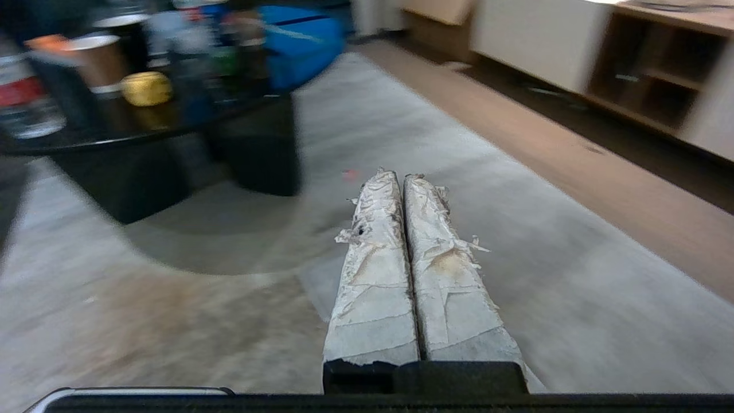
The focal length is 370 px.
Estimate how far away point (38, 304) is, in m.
0.91
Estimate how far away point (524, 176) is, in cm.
117.0
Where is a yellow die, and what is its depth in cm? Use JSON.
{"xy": [146, 86], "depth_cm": 68.2}
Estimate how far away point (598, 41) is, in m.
1.21
